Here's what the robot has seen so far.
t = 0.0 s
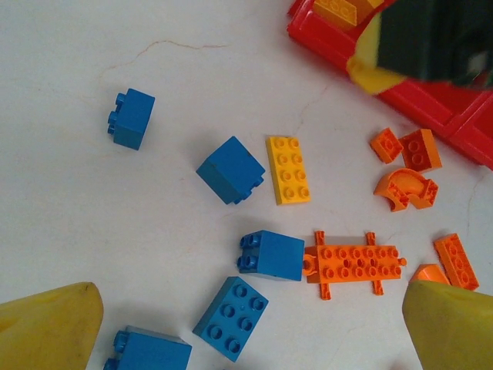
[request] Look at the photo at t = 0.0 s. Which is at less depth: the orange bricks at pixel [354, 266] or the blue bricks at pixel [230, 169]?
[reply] the blue bricks
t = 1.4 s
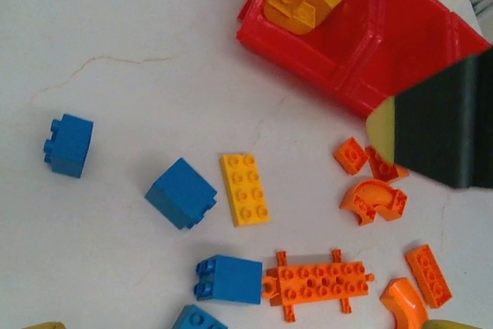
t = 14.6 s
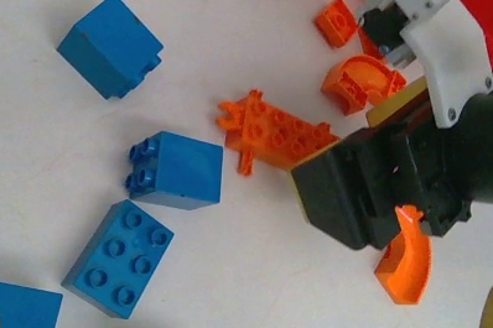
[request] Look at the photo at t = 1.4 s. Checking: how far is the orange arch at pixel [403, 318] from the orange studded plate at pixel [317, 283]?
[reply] roughly 11.1 centimeters
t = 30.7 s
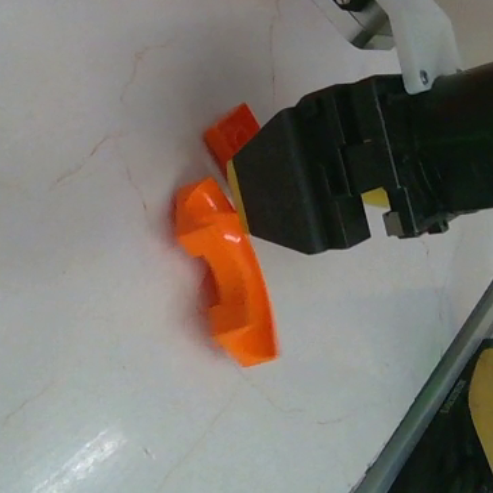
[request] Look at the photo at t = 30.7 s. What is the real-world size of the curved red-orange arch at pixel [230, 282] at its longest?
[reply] roughly 8.9 centimeters
